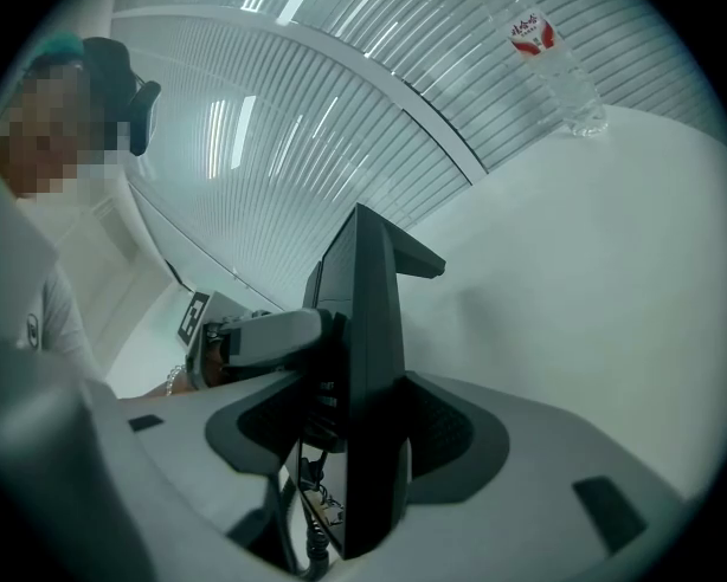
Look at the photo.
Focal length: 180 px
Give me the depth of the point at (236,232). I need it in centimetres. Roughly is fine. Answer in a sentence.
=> Measured from the camera, the point at (236,232) is 62 cm away.
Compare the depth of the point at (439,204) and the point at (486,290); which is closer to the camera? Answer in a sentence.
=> From the camera's viewpoint, the closer of the point at (439,204) and the point at (486,290) is the point at (486,290).
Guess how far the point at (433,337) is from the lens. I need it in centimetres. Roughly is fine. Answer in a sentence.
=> From where the picture was taken, the point at (433,337) is about 18 cm away.
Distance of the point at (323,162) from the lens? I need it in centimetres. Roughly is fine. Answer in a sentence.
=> The camera sees the point at (323,162) at a depth of 35 cm.
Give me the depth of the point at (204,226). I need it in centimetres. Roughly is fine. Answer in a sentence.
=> Relative to the camera, the point at (204,226) sits at a depth of 67 cm.
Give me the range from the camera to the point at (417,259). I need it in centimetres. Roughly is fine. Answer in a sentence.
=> The point at (417,259) sits 15 cm from the camera.
